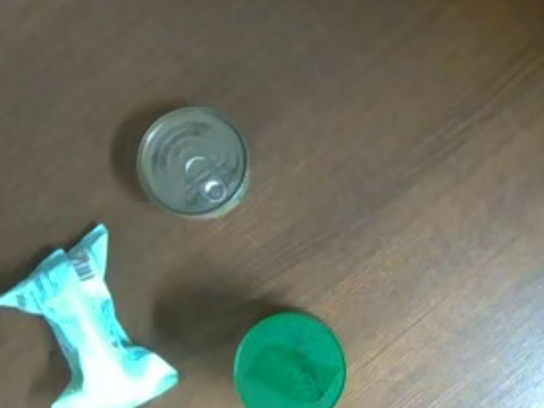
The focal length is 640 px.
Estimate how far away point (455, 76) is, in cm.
48.2
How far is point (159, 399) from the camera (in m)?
0.447
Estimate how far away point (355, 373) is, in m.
0.452
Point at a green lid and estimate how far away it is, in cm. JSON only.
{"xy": [287, 365], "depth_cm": 37.1}
